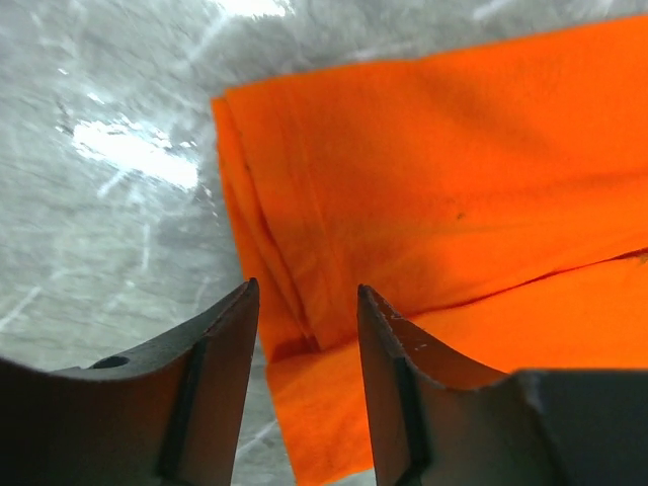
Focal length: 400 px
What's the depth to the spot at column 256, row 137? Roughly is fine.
About 0.14 m
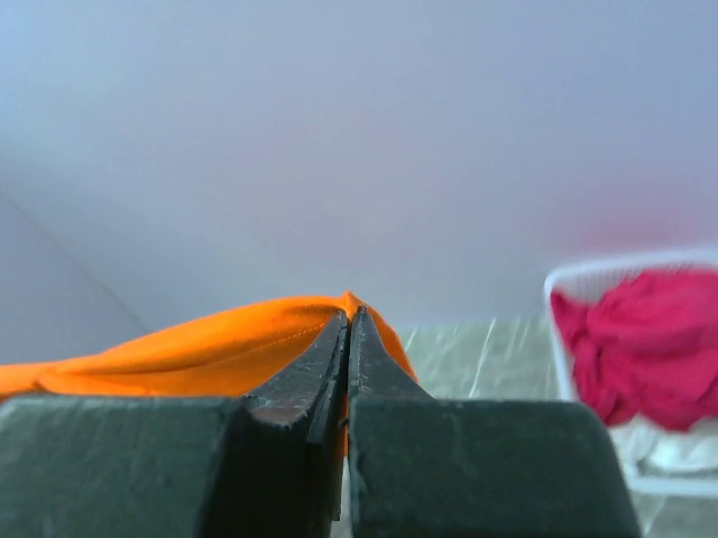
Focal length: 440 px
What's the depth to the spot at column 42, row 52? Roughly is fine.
About 0.62 m
